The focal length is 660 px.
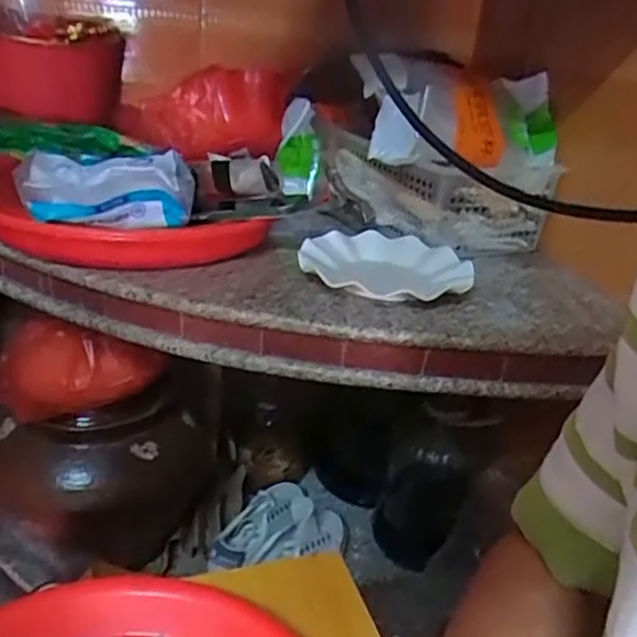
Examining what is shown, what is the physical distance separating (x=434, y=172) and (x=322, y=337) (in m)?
0.266

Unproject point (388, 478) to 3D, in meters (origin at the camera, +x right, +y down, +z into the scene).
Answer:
(0.116, 0.266, 1.090)

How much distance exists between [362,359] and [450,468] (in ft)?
1.351

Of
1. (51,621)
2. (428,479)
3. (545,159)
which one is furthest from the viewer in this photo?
(428,479)

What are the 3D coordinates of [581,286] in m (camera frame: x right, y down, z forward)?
(0.295, -0.036, 0.735)

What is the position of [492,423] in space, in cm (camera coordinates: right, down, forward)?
(24.9, 15.0, 93.7)

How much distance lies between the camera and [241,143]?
92.4 centimetres

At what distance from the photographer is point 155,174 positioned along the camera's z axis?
64.9 centimetres

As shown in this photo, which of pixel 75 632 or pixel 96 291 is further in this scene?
pixel 96 291

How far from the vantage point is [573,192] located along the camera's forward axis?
0.754 meters

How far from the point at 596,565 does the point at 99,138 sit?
623mm

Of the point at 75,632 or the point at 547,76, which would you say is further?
the point at 547,76

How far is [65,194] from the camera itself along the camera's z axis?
1.988 ft

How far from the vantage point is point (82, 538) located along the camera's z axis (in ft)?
2.828

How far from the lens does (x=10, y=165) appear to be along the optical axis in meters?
0.739

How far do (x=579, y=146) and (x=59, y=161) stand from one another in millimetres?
563

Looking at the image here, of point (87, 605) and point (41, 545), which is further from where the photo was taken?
point (41, 545)

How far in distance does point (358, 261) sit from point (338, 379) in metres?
0.168

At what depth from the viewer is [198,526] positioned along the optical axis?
1.002 metres

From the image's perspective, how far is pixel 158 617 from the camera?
382 millimetres

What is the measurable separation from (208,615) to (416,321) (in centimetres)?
33.8

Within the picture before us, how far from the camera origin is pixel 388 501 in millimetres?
1083

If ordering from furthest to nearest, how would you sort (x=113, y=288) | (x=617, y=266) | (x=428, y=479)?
(x=428, y=479), (x=617, y=266), (x=113, y=288)
